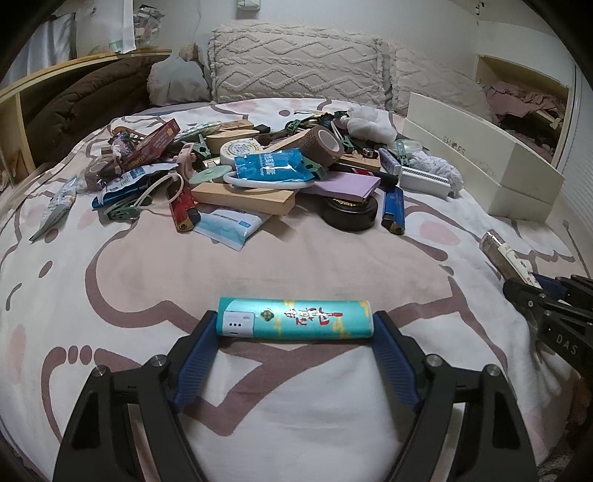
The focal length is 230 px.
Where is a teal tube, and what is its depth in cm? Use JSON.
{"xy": [241, 317], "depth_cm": 10.3}
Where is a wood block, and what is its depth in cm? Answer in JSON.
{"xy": [268, 201], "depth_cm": 15.5}
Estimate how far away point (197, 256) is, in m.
0.144
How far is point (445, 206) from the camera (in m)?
0.212
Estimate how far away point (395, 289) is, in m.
0.126
